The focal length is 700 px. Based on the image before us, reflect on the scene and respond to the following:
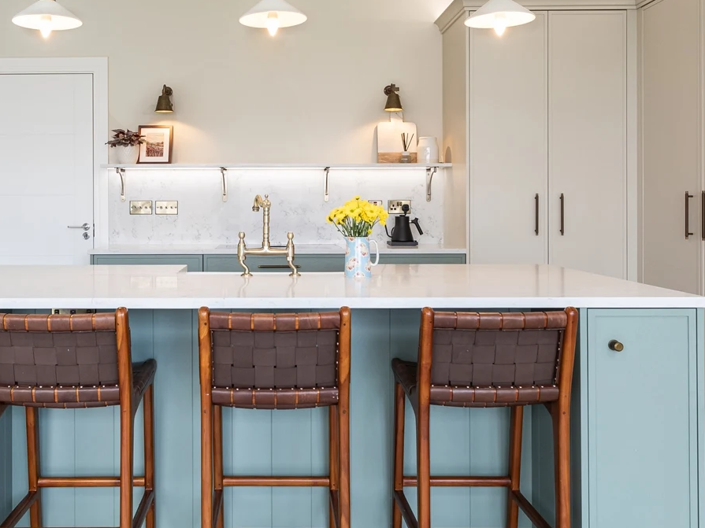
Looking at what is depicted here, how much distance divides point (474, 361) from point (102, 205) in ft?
10.9

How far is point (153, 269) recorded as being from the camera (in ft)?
9.01

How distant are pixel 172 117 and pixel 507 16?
2.61 meters

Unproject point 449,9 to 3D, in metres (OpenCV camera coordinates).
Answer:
(0.59, -1.59, 4.30)

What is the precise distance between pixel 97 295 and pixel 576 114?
3202 mm

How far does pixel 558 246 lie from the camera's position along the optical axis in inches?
169

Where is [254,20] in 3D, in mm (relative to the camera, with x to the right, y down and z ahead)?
(-372, -920, 2513)

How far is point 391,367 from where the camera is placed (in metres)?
2.30

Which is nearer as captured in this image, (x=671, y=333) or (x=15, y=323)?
(x=15, y=323)

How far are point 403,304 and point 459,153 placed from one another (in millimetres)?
2571

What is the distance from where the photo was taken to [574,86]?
421 cm

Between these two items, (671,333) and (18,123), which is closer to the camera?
(671,333)

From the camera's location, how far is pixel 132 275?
8.28ft

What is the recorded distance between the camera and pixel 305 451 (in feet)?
7.76

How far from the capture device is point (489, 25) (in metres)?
2.70

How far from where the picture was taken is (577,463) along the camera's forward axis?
2.16 metres

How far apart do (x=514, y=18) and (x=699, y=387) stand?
1417mm

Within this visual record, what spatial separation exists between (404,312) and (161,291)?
0.79 m

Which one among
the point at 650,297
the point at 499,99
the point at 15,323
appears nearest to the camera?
the point at 15,323

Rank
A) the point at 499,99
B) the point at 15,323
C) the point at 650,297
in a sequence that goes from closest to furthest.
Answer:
the point at 15,323 < the point at 650,297 < the point at 499,99

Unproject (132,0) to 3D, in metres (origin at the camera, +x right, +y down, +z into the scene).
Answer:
(-1.49, -1.78, 4.41)

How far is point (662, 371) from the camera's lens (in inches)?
85.2

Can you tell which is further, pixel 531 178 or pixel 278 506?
pixel 531 178
